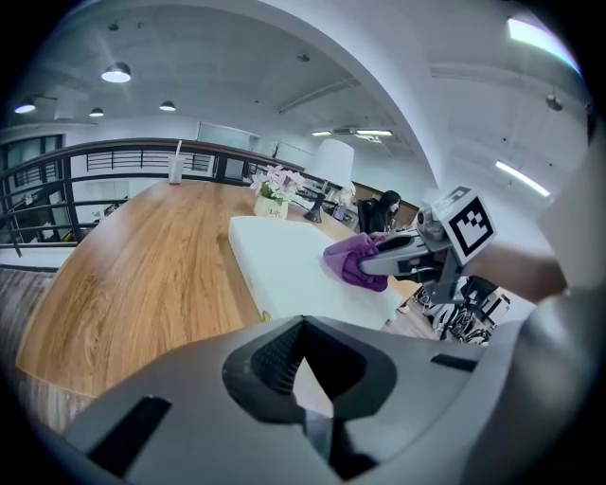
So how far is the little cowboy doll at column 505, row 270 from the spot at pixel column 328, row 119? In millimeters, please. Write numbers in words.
not in view

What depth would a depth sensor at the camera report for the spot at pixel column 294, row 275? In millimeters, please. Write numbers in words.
two hundred seven millimetres

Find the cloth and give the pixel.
column 350, row 261

